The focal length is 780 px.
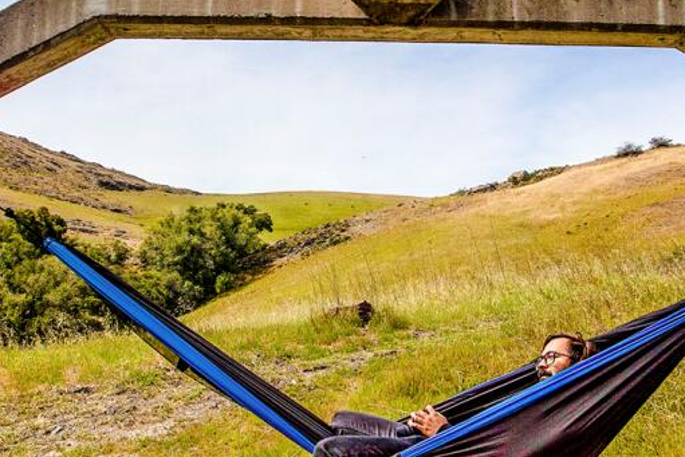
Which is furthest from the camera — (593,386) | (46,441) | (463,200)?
(463,200)

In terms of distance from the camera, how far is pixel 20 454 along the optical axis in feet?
19.6

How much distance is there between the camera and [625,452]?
16.0 feet

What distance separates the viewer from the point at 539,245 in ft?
66.4

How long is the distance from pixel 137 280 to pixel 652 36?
58.5 feet

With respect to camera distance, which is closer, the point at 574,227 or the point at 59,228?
the point at 59,228

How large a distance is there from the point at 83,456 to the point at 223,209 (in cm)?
1933

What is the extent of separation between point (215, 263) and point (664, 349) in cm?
2223

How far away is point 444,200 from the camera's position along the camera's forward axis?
110ft

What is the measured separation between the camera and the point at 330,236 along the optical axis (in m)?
30.0

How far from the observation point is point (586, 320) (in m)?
7.54

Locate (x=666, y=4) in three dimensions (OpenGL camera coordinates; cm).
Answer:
(116, 80, -266)

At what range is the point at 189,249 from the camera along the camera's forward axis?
2417 centimetres

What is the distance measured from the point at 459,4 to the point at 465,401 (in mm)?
1589

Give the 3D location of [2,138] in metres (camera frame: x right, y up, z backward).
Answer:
(-19.91, 5.41, -47.49)

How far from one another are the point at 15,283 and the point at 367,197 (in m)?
40.6

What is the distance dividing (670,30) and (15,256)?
1502 cm

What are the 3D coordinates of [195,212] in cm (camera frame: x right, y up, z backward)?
(-458, 56, -2503)

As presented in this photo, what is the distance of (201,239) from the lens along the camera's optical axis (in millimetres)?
24344

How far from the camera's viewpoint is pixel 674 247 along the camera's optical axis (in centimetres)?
1198

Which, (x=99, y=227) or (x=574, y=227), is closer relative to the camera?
(x=574, y=227)

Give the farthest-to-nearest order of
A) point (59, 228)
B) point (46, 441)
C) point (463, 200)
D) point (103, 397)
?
point (463, 200) → point (103, 397) → point (46, 441) → point (59, 228)

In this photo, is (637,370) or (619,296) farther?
(619,296)
